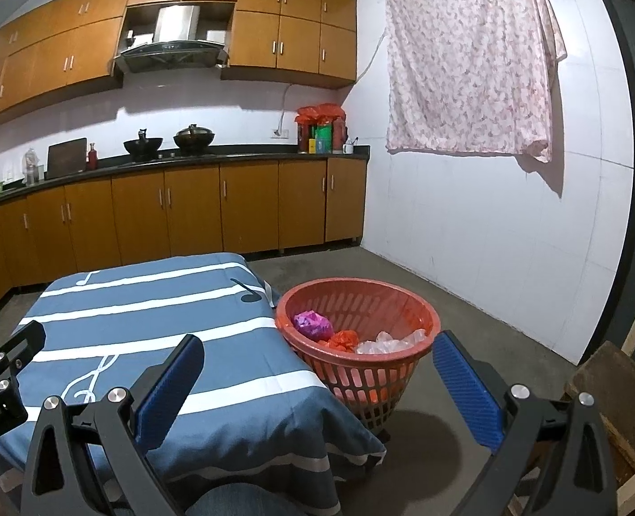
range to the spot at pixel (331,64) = 1903 mm.
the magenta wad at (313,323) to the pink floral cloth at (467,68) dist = 1581 mm.
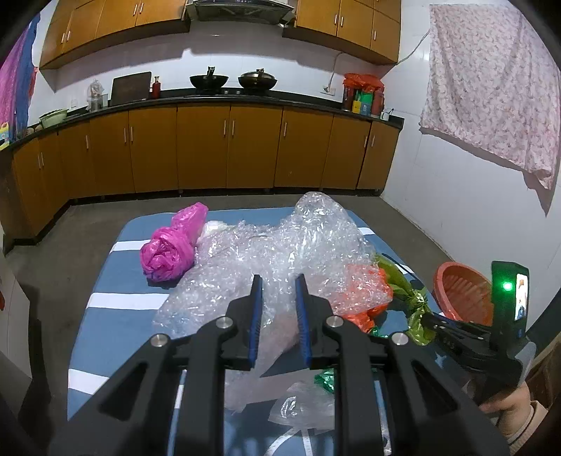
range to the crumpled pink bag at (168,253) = 271 mm.
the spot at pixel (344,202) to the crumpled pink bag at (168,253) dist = 1715 mm.
